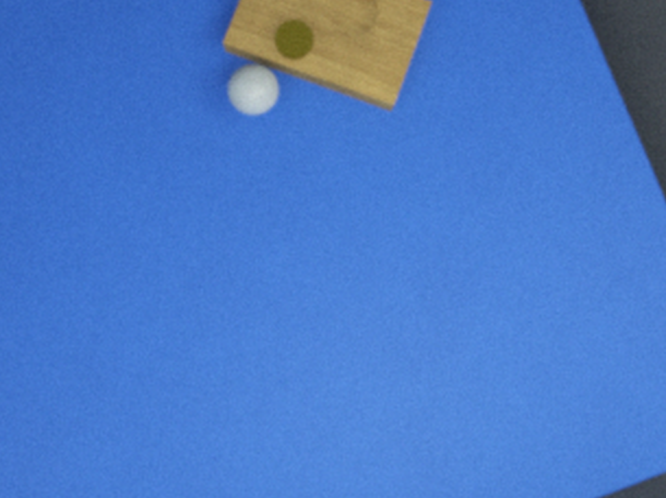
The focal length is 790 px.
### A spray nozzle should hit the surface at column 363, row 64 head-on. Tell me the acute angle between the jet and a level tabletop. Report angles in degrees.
90 degrees.

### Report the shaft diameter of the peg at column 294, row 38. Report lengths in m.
0.03 m.

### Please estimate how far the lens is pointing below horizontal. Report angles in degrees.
86 degrees.

